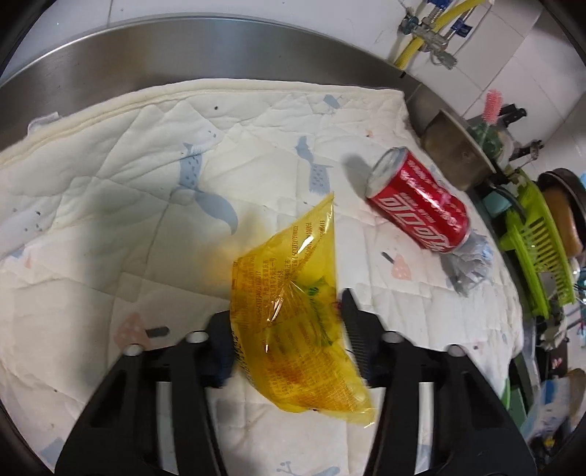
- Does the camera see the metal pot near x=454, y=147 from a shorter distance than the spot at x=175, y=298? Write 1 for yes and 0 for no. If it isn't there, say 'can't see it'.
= 0
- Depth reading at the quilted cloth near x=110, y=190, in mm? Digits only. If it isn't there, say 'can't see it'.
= 105
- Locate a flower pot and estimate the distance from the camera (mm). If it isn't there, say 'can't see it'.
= can't see it
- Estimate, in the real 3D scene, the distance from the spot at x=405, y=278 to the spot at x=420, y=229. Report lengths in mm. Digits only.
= 49
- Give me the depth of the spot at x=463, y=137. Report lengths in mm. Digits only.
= 309
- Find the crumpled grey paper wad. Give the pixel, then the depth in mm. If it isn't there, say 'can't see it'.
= x=469, y=264, 182 mm
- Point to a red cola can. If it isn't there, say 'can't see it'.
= x=421, y=205
